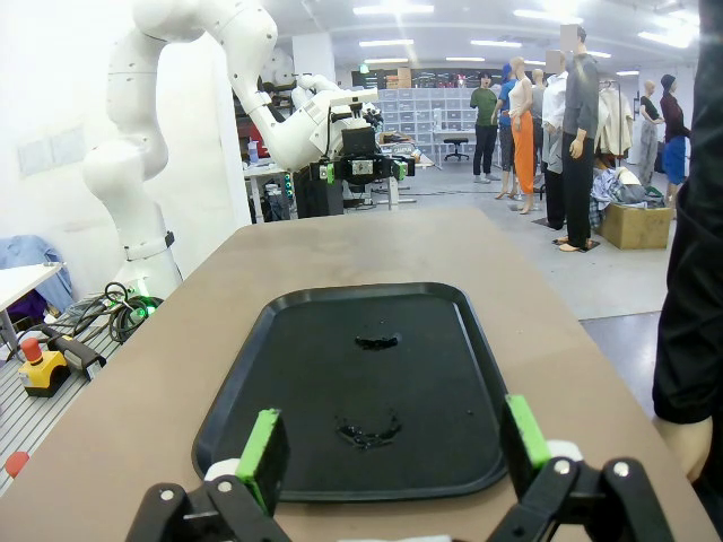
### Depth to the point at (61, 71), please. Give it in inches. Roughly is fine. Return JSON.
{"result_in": 57}

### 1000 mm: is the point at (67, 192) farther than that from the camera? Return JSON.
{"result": true}

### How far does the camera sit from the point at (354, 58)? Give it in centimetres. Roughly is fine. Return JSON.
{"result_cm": 520}

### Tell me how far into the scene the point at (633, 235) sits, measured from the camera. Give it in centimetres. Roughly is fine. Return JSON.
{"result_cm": 286}

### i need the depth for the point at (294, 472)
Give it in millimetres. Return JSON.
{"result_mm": 286}

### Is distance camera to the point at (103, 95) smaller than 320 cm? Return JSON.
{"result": true}

